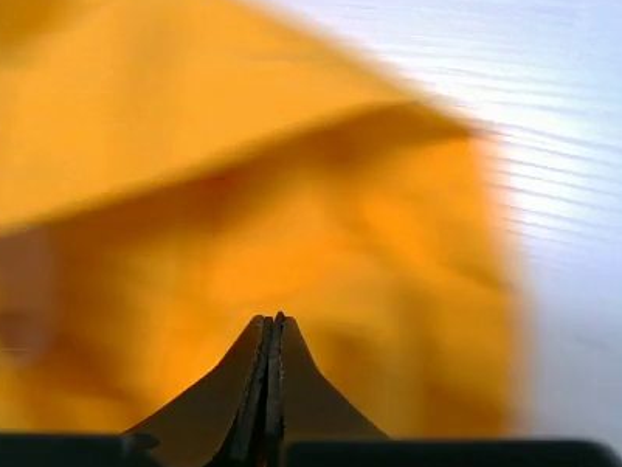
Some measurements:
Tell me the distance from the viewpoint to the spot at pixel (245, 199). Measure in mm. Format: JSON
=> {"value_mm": 213}
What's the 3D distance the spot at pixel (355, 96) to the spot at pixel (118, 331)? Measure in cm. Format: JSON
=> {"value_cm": 11.7}
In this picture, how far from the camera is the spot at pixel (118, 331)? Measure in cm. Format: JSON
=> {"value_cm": 21.7}
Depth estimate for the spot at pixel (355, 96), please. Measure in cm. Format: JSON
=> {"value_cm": 18.9}
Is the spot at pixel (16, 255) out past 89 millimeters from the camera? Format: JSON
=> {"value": true}
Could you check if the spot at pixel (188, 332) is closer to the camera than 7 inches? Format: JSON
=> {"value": false}
